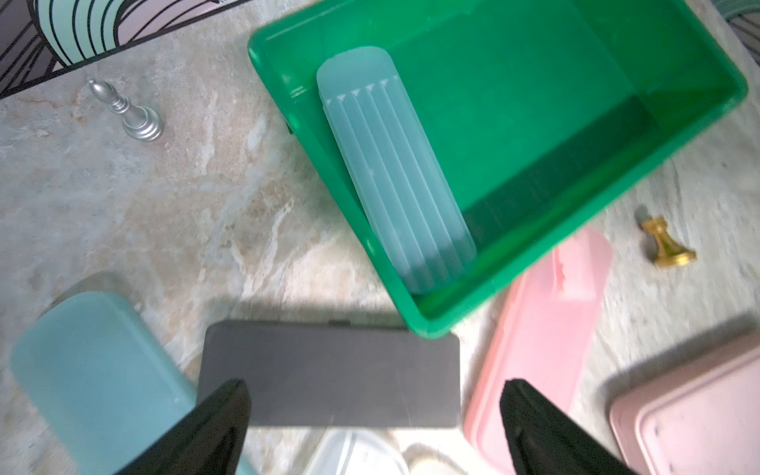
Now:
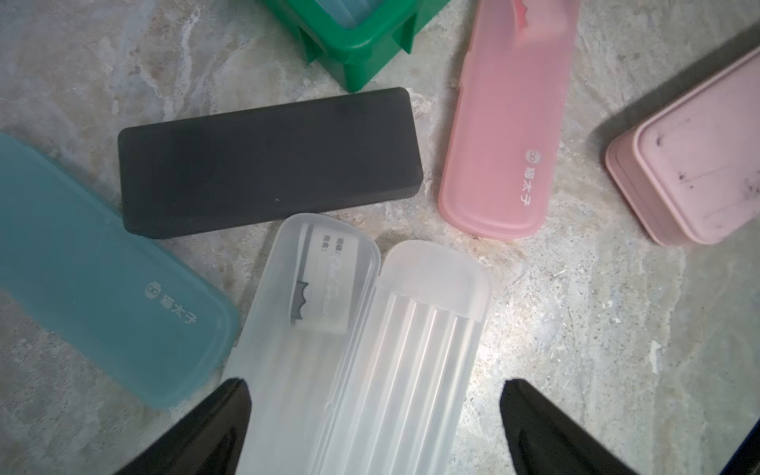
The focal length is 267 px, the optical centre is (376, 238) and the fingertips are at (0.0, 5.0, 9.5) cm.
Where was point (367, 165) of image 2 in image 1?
[415, 401]
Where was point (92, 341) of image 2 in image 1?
out of view
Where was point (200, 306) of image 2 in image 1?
out of view
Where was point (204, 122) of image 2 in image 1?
[282, 328]
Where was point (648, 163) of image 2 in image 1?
[646, 446]
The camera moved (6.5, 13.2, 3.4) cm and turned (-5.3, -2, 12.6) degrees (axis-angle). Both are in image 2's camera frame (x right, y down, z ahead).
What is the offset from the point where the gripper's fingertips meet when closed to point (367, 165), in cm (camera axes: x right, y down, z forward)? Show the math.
Same point in image 1: (415, 401)
Lens distortion: small, but non-square pixels can throw off triangulation
Estimated depth ≈ 18.2 cm
Right of the camera ≈ -0.6 cm
Down from the camera ≈ -4.7 cm
From the fingertips = (right, down, depth) − fingertips = (-0.6, -4.7, 18.2) − (0.0, 5.0, 9.5) = (-0.6, -9.7, 8.7) cm
Would closing now pinch that exact spot? no
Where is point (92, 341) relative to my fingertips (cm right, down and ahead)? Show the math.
Same point in image 1: out of view, so can't triangulate
Estimated depth ≈ 17.0 cm
Right of the camera ≈ -18.2 cm
Down from the camera ≈ 6.2 cm
From the fingertips = (right, down, depth) − fingertips = (-18.2, 6.2, 17.0) − (0.0, 5.0, 9.5) = (-18.2, 1.2, 7.5) cm
Would closing now pinch that exact spot? no
